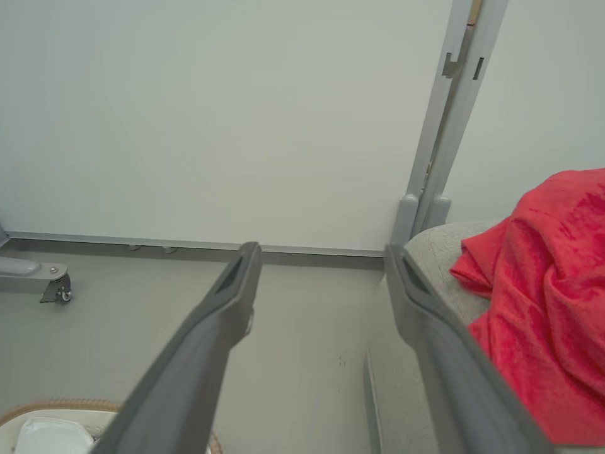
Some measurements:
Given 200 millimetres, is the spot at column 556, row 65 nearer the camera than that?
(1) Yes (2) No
2
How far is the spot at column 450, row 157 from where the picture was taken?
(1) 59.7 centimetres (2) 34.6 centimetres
1
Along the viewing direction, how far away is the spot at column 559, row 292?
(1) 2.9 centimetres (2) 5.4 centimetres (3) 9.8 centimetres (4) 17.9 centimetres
4
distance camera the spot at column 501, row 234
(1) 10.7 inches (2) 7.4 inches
1
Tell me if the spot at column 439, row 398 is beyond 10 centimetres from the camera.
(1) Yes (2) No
2
